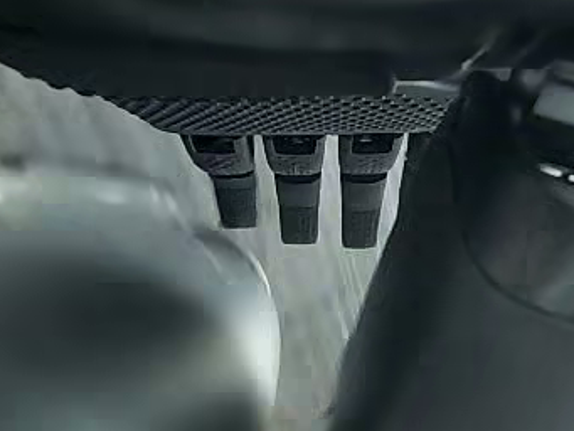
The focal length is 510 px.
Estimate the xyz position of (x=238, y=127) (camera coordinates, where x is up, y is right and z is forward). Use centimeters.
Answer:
(1.6, -0.9, 9.2)

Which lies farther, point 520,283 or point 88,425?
point 88,425

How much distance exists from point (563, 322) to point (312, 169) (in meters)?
0.09

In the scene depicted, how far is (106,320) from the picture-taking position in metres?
0.12

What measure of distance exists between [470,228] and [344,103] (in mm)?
29

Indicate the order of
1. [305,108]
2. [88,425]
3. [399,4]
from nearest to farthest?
[399,4] < [305,108] < [88,425]

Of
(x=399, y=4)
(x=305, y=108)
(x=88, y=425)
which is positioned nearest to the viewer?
(x=399, y=4)

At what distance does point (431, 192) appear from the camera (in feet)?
0.20

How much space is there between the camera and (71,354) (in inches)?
4.44

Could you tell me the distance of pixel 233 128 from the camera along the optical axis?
0.09 m

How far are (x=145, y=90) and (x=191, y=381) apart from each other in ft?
0.26

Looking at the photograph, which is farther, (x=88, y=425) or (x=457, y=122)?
(x=88, y=425)

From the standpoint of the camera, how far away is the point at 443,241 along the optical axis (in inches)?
2.37

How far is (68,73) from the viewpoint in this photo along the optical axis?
66 millimetres

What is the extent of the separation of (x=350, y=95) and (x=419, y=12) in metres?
0.02

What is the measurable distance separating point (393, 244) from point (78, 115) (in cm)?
63.3

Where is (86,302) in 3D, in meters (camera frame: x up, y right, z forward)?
(-0.020, -0.046, 0.123)

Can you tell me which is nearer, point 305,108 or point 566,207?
point 566,207

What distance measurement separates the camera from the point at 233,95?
0.07 metres

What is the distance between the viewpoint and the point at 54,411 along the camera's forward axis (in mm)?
104

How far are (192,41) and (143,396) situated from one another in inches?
3.32

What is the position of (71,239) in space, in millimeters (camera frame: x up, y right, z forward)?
(-6, -55, 137)

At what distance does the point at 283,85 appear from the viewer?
0.06 m
